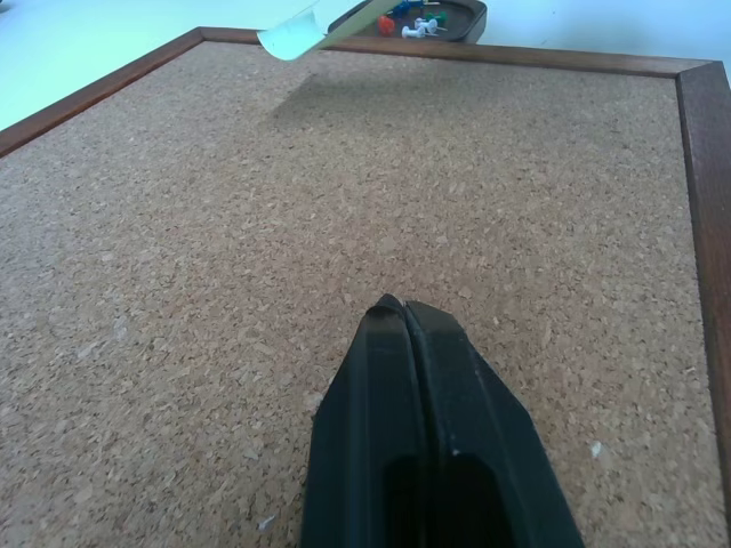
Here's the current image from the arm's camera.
<question>If I'm looking through this camera, how far away is the spot at pixel (393,303)? Reply in plain English.</question>
<answer>Looking through the camera, the spot at pixel (393,303) is about 4.0 in away.</answer>
<question>Estimate the camera's range to the spot at pixel (91,135). Reply in plain English.</question>
<answer>The distance from the camera to the spot at pixel (91,135) comes out to 7.7 in.</answer>
<question>Work out how far the spot at pixel (129,470) is from the camera's viewpoint. Reply in plain English.</question>
<answer>In camera coordinates, the spot at pixel (129,470) has a depth of 3.5 in.</answer>
<question>What's the spatial distance between the spot at pixel (393,303) and the spot at pixel (225,456)? Reply in plain English.</question>
<answer>distance from the spot at pixel (393,303) to the spot at pixel (225,456) is roughly 1.9 in</answer>
<question>What's the length of the vector from the spot at pixel (278,234) to the spot at pixel (406,271)? Reply in plain English.</question>
<answer>Measured in 3D, the distance from the spot at pixel (278,234) to the spot at pixel (406,271) is 1.7 in.</answer>
<question>In this picture, how far from the camera is the spot at pixel (225,456)? Reply in plain English.</question>
<answer>The distance from the camera to the spot at pixel (225,456) is 3.6 in.</answer>
<question>depth from camera for the spot at pixel (278,234)
Reply in plain English.</question>
<answer>Along the camera's viewing axis, the spot at pixel (278,234) is 5.4 in out.</answer>
